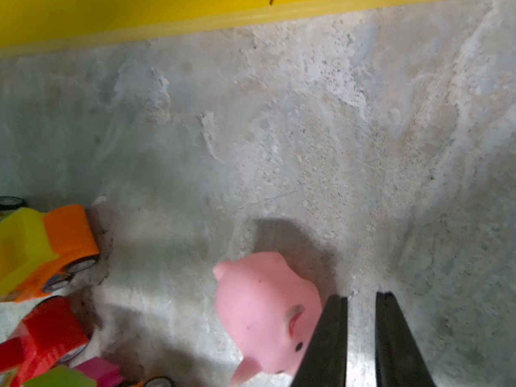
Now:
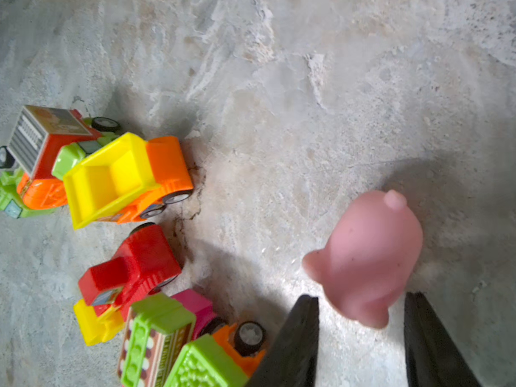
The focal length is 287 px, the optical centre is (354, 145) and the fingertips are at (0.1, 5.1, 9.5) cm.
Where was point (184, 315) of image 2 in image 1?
[84, 384]
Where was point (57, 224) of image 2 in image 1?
out of view
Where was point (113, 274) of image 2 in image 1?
[6, 357]
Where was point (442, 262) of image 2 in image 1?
[322, 279]
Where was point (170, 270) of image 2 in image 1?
[73, 341]
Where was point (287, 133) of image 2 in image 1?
[186, 185]
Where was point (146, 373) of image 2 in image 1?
out of view
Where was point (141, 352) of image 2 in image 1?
out of view
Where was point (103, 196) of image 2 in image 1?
out of view
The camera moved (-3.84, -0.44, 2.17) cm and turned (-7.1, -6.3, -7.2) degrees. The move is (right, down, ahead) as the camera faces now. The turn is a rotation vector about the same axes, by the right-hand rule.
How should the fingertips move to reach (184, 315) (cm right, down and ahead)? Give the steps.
In image 1: (84, 384)
Lens distortion: small
Corrected for the turn = (84, 384) rotated by (7.1, 6.3, 7.2) degrees = (135, 285)
Disparity in x = 135 - 184 = -49 px
Pixels from centre = 135 - 354 = -219 px
Depth = (focal length · move right - pixels from centre · move ahead) / disparity = (287 · (-3.84) - (-219) · 2.17) / (-49) = (-1102.08 - (-475.23)) / (-49) = -626.85 / (-49) = 12.8 cm
Right of the camera ≈ -7.6 cm
Down from the camera ≈ 7.1 cm
Offset = (right, down, depth) - fingertips = (-7.6, 7.1, 12.8) - (0.1, 5.1, 9.5) = (-7.7, 2.0, 3.3) cm
Between the fingers? no
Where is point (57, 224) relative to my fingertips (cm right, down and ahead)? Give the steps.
In image 1: out of view, so can't triangulate
Depth ≈ 19.5 cm
Right of the camera ≈ -20.3 cm
Down from the camera ≈ 5.1 cm
Offset = (right, down, depth) - fingertips = (-20.3, 5.1, 19.5) - (0.1, 5.1, 9.5) = (-20.4, 0.0, 10.0) cm
Between the fingers? no
